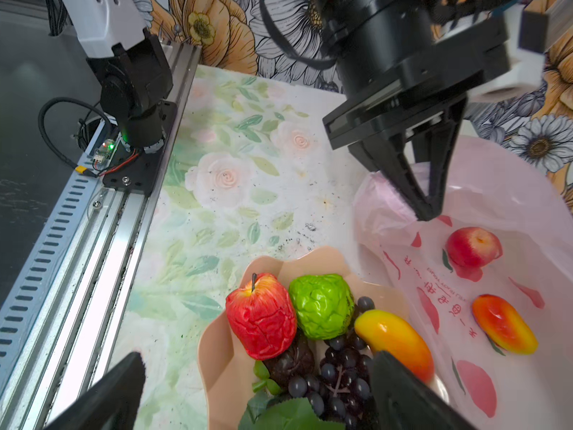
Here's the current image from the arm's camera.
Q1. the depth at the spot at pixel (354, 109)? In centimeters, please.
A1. 17.8

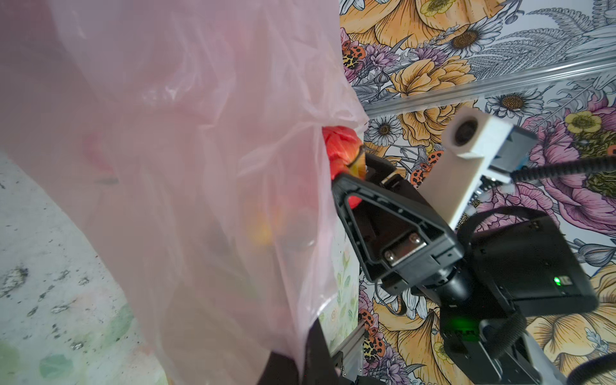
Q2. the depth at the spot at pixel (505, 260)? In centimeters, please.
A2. 17.2

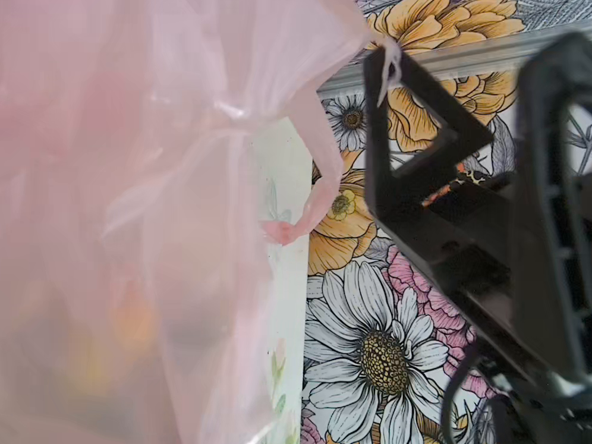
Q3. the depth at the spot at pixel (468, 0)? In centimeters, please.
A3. 68.4

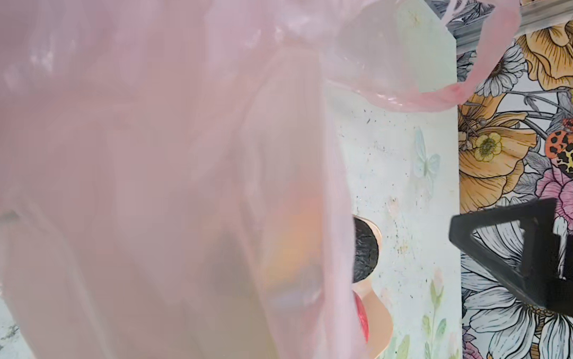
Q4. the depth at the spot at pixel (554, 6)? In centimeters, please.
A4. 67.6

